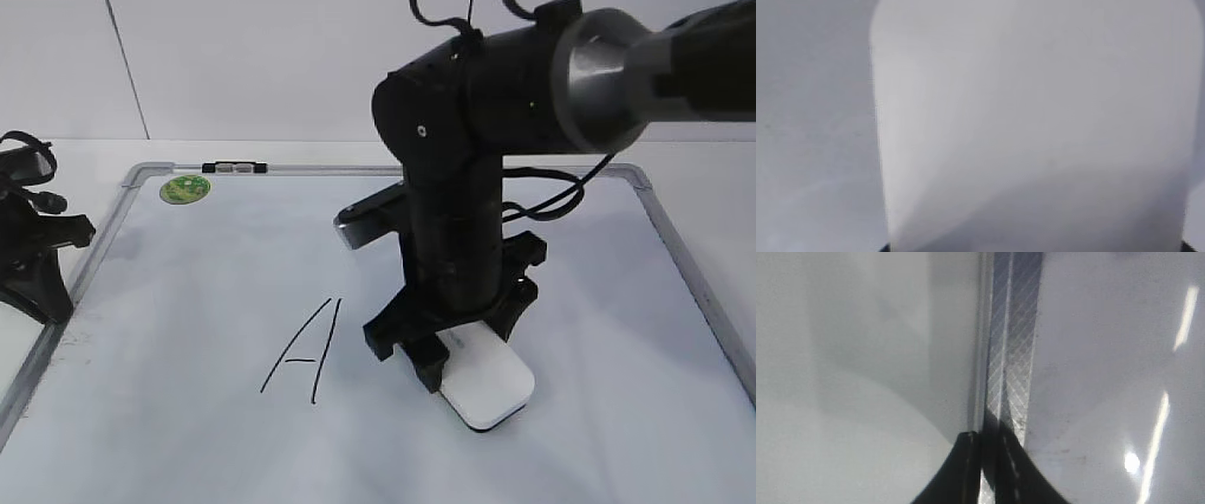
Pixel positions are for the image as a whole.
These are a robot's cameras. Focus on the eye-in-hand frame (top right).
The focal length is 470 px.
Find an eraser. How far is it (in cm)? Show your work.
Pixel: (1037, 126)
Endpoints: (883, 186), (1188, 186)
Span in pixels = 1188 - 883 = 305 px
True span ~ 6.0 cm
Depth = focal length * true span / span in pixels = 470 * 6.0 / 305 = 9.2 cm
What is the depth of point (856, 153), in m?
0.14
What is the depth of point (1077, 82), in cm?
8.6
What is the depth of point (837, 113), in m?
0.14
